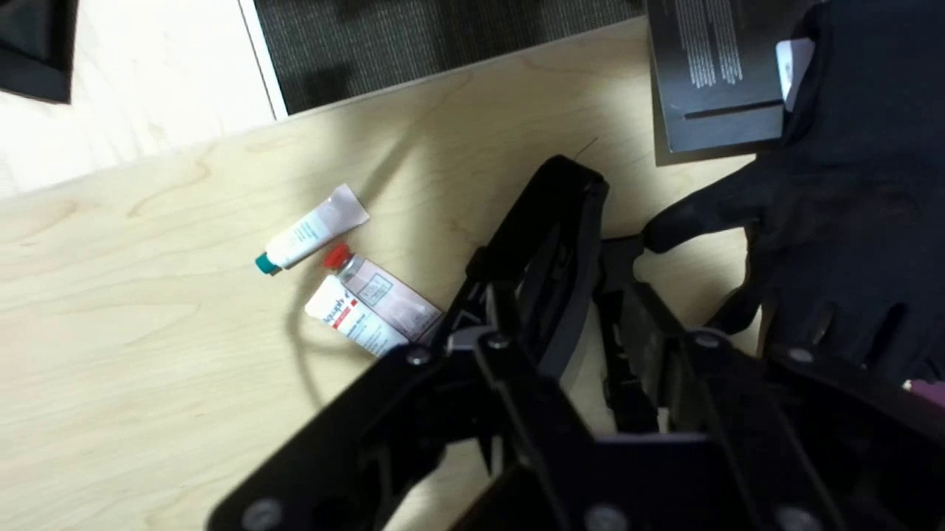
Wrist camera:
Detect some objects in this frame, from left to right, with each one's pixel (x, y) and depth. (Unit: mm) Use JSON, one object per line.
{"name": "white tube", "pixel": [332, 304], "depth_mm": 321}
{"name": "white tube", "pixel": [342, 212], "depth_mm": 314}
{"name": "black cardboard box", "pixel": [715, 68], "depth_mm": 288}
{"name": "black glove", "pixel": [844, 220], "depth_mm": 277}

